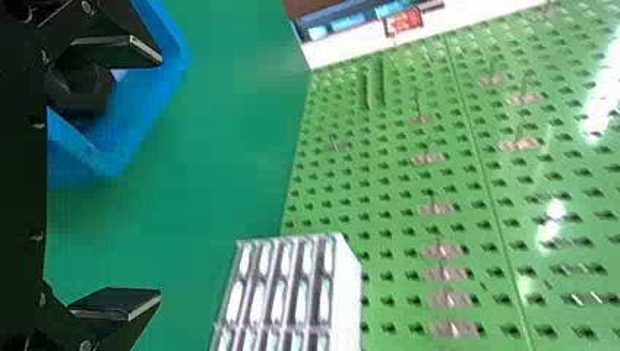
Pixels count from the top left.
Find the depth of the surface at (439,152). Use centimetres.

78.7

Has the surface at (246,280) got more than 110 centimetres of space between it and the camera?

no

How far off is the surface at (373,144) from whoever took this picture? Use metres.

0.891

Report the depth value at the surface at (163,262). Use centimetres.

47.0

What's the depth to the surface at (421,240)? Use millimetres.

667

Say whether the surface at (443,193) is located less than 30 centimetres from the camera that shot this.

no

